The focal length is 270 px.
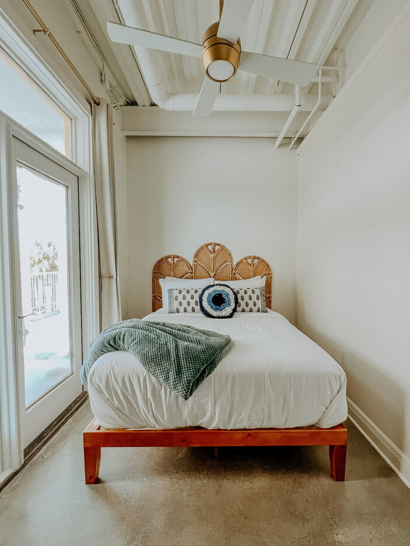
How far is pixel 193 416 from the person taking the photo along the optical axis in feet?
4.83

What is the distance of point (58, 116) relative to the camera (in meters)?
2.41

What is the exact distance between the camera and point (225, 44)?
129 centimetres

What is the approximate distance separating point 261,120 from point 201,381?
3123 mm

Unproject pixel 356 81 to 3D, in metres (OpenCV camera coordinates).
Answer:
(1.14, -1.44, 2.04)

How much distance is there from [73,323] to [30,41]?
6.46 ft

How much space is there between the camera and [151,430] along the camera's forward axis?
1.50 meters

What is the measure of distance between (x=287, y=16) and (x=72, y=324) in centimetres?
301

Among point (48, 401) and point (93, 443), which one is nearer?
point (93, 443)

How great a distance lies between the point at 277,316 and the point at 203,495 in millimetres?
1785

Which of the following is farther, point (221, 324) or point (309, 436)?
point (221, 324)

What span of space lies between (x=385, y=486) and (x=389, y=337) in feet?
2.64

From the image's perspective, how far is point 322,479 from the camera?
148 cm

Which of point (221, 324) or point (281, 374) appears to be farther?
point (221, 324)

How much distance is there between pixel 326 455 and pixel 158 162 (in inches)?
133

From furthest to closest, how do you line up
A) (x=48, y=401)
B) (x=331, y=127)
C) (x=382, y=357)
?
(x=331, y=127) → (x=48, y=401) → (x=382, y=357)

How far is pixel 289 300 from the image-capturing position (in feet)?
11.5

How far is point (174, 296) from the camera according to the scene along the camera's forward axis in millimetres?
3039

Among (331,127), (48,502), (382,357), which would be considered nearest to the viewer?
(48,502)

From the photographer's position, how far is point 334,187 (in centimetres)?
241

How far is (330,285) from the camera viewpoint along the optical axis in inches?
97.2

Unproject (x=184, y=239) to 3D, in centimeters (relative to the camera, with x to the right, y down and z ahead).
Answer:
(-25, -43, 349)

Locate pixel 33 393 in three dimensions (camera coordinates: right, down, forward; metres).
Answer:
(-1.17, 0.83, 1.91)
